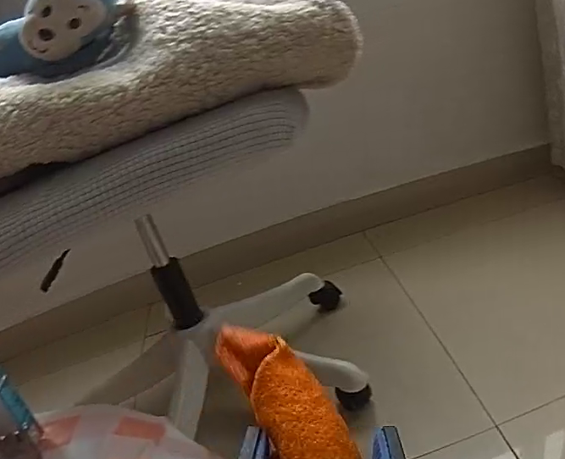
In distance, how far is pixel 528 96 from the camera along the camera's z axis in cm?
129.0

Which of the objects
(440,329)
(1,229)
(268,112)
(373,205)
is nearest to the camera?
(1,229)

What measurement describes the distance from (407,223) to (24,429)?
3.475 feet

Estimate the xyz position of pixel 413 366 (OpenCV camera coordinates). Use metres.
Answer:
(0.221, 0.227, 0.837)

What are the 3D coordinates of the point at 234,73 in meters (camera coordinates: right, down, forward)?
(-0.051, -0.163, 0.526)

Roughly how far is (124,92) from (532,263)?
2.840ft

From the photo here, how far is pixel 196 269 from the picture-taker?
53.18 inches

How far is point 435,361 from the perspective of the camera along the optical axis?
83.0cm

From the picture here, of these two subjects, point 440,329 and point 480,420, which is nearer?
point 480,420

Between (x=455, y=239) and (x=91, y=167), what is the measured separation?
0.90 metres

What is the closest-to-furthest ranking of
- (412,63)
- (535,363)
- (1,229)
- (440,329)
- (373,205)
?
(1,229)
(535,363)
(440,329)
(412,63)
(373,205)

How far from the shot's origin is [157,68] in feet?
1.64

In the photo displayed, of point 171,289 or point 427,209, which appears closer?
point 171,289

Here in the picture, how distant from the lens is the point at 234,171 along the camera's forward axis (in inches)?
21.69

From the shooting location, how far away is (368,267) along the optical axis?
1183 millimetres

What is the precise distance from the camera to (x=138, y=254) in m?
1.33

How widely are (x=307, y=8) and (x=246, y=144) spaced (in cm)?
17.0

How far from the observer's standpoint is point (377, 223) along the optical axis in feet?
4.46

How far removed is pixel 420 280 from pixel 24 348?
109.2cm

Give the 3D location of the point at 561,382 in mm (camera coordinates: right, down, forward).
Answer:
(427, 223, 693)

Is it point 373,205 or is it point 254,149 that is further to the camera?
point 373,205

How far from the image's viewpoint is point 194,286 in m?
1.36

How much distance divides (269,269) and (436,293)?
467mm
